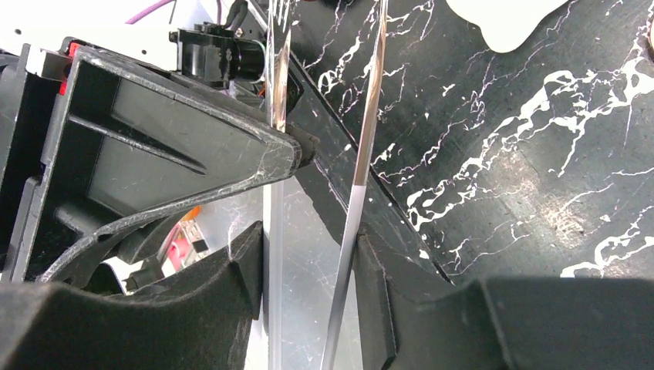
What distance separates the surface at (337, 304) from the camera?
about 5.6 in

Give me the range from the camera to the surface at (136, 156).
about 4.8 in

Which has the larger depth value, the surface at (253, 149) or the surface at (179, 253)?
the surface at (179, 253)

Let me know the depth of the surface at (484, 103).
about 12.9 in

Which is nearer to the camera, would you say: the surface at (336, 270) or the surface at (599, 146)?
the surface at (599, 146)

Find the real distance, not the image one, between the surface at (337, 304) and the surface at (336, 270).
about 14.8 in

